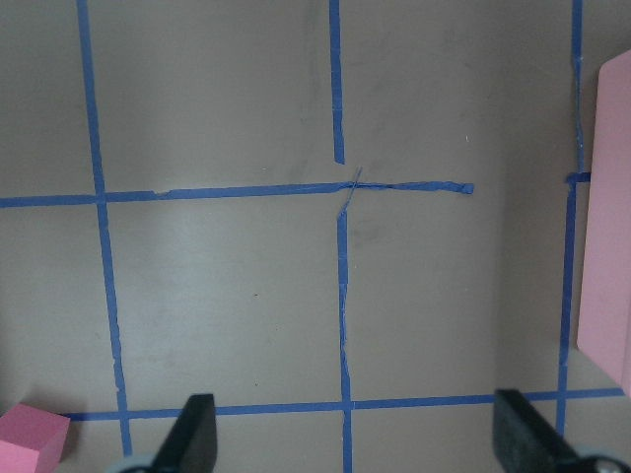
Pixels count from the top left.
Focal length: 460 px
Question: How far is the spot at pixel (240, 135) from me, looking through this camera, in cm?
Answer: 45.5

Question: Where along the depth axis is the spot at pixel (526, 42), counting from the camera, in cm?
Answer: 44.4

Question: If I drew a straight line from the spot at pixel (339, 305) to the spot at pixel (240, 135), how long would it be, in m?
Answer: 0.202

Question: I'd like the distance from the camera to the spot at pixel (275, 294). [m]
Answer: 0.480

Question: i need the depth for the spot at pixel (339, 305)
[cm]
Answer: 48.2

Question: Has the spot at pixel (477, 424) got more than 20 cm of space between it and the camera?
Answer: yes

